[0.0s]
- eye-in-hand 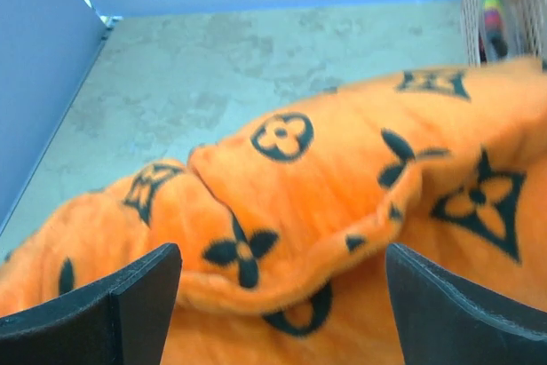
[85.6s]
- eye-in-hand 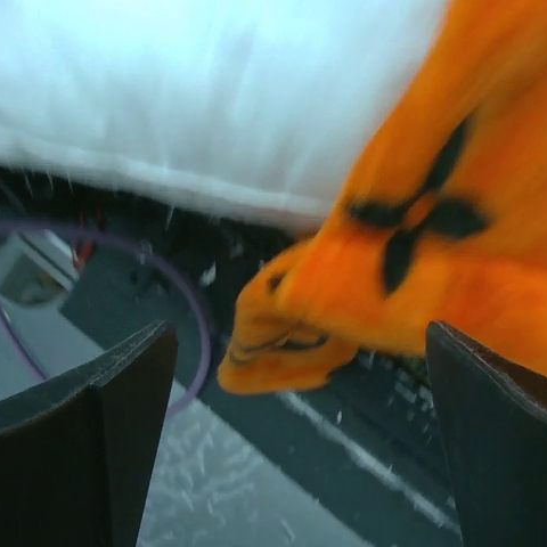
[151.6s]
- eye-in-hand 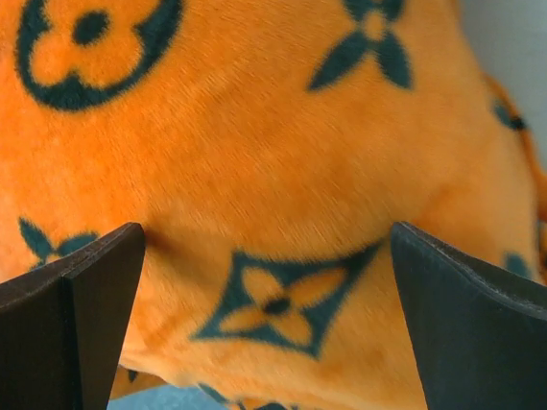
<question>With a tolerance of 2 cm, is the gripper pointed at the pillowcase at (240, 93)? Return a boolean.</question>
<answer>false</answer>
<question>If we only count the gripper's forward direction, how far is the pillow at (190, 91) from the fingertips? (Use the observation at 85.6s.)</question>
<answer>Looks like 7 cm.</answer>
